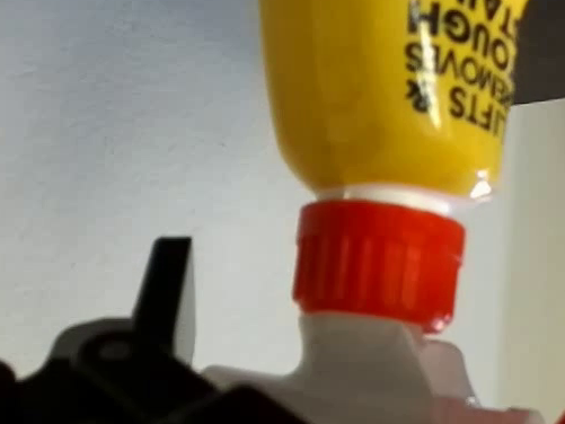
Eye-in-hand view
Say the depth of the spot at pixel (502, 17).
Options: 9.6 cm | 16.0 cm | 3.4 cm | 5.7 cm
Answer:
16.0 cm
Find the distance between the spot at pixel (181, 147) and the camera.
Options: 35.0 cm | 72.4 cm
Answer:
72.4 cm
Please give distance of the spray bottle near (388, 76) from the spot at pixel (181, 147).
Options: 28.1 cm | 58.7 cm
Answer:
58.7 cm
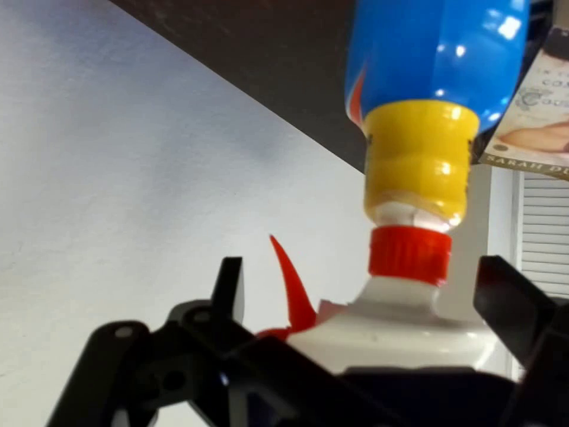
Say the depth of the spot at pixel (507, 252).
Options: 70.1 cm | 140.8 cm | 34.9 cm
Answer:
140.8 cm
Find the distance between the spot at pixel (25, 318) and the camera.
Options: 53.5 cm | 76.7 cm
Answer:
53.5 cm
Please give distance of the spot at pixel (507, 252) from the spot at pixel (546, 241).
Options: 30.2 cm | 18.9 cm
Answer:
18.9 cm
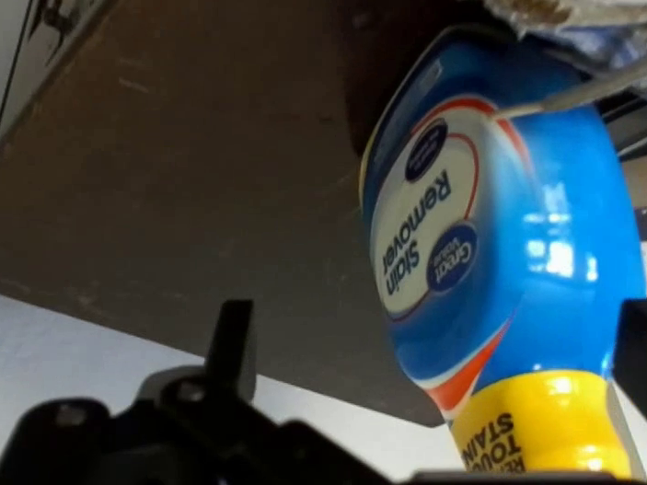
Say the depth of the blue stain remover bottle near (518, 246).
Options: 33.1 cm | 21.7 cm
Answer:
21.7 cm
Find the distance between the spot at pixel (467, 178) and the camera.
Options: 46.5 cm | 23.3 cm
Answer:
23.3 cm
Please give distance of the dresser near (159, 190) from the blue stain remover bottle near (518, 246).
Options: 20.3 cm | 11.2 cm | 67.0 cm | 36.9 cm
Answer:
20.3 cm
